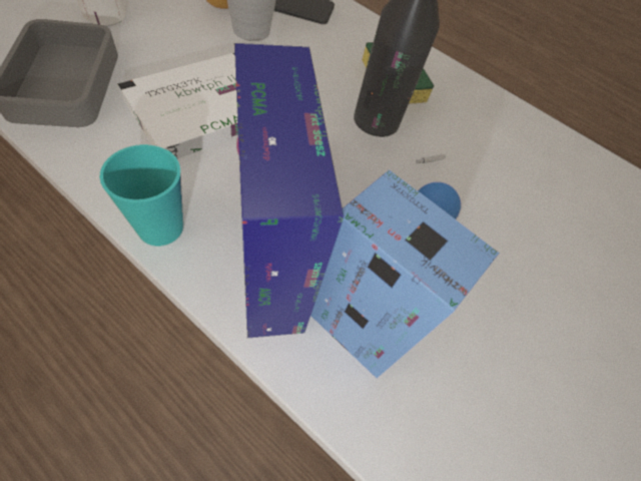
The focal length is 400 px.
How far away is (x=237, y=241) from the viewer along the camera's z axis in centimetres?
44.3

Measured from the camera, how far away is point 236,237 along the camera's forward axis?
1.460ft

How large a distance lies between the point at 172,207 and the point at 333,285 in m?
0.174

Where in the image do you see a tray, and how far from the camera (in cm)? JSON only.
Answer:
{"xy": [57, 73], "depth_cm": 53.5}

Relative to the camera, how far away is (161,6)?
0.654m

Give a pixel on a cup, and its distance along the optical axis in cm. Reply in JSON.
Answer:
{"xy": [144, 181], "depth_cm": 40.8}

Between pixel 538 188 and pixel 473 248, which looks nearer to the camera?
pixel 473 248

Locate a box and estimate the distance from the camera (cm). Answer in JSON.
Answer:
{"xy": [186, 105], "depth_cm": 50.8}

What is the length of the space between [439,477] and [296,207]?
284 millimetres

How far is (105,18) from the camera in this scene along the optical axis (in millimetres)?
592

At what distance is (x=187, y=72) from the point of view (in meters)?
0.541

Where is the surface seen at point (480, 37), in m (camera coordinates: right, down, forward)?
(0.847, -1.075, 2.097)

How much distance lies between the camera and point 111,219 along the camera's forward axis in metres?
0.434

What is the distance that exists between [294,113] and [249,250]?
3.78 inches

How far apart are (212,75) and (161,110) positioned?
3.75 inches

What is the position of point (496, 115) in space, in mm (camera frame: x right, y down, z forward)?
(280, -198, 629)

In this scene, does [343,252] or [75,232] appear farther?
[75,232]

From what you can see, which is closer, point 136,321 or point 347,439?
point 347,439

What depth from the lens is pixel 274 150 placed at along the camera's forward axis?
0.243m

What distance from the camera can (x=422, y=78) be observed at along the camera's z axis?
1.964 ft
